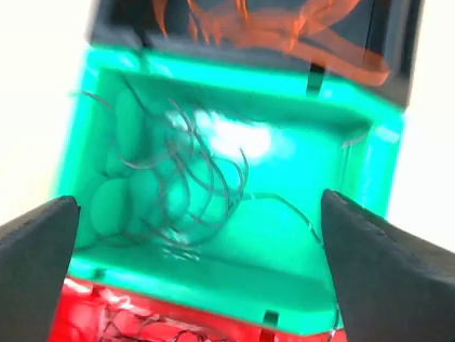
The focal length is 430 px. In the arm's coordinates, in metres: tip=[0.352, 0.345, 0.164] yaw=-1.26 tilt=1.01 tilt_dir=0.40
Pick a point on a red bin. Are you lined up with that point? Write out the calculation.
Red bin: at (80, 339)
Going straight down, the gripper lands at: (235, 203)
Error right in the picture ≈ -0.100 m
Error up in the picture ≈ -0.086 m
Picture right, in the arm's axes = (cos(yaw), sin(yaw)) = (cos(-1.26), sin(-1.26)) = (0.306, -0.952)
Picture up, in the arm's axes = (-sin(yaw), cos(yaw)) = (0.952, 0.306)
Move = error right * picture right + error up * picture up = -0.100 * (0.306, -0.952) + (-0.086) * (0.952, 0.306) = (-0.112, 0.069) m
Target = tip + move = (0.352, 0.345) + (-0.112, 0.069) = (0.240, 0.414) m
Length of the move = sqrt((-0.112)^2 + 0.069^2) = 0.132 m
Lined up (within 0.02 m)? 0.132 >= 0.02, so no
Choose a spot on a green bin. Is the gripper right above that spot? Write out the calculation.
Green bin: at (222, 258)
Going straight down, the gripper lands at: (235, 203)
Error right in the picture ≈ -0.010 m
Error up in the picture ≈ -0.036 m
Picture right, in the arm's axes = (cos(yaw), sin(yaw)) = (cos(-1.26), sin(-1.26)) = (0.306, -0.952)
Picture up, in the arm's axes = (-sin(yaw), cos(yaw)) = (0.952, 0.306)
Move = error right * picture right + error up * picture up = -0.010 * (0.306, -0.952) + (-0.036) * (0.952, 0.306) = (-0.037, -0.001) m
Target = tip + move = (0.352, 0.345) + (-0.037, -0.001) = (0.315, 0.344) m
Length of the move = sqrt((-0.037)^2 + (-0.001)^2) = 0.037 m
Lined up (within 0.02 m)? 0.037 >= 0.02, so no
